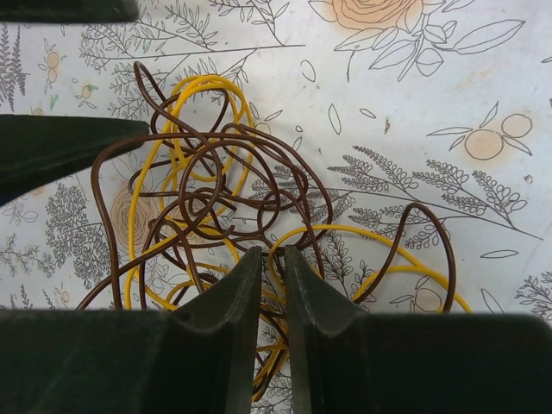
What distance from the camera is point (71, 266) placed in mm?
230

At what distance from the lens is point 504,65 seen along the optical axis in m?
0.113

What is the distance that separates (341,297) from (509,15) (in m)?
0.109

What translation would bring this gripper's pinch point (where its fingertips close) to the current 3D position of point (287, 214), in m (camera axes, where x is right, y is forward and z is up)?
(0.006, 0.004, 0.018)

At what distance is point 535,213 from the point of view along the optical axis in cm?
11.1

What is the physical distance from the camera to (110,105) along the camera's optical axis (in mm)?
202

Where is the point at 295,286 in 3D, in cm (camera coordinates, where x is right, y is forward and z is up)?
(0.5, 9.7, -2.2)

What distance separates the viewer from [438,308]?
0.127 meters

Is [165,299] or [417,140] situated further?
[165,299]

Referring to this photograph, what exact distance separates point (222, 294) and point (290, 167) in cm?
7.3

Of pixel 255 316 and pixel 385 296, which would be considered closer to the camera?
pixel 255 316

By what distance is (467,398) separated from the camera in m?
0.029

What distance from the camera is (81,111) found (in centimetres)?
21.6

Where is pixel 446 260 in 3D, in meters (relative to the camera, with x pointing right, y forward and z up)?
(0.063, 0.124, -0.019)

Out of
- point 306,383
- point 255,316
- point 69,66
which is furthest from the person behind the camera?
point 69,66

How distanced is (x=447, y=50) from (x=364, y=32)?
32 mm

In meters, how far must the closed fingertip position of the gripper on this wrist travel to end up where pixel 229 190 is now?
0.040

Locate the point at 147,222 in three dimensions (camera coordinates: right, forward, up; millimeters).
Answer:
(-74, 194, -7)

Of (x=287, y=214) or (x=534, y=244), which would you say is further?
(x=287, y=214)

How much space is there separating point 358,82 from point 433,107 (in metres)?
0.031

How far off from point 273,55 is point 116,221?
0.443 ft

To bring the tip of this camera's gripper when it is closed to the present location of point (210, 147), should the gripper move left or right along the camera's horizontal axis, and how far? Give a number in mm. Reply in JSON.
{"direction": "left", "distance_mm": 24}

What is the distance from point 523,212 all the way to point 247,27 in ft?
0.448

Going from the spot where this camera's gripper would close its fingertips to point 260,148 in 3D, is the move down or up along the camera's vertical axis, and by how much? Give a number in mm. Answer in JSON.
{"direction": "up", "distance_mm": 47}

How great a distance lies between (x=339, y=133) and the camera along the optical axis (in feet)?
0.459

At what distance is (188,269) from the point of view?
0.170 metres

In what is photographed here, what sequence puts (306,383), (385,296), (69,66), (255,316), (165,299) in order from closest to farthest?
1. (306,383)
2. (255,316)
3. (385,296)
4. (165,299)
5. (69,66)
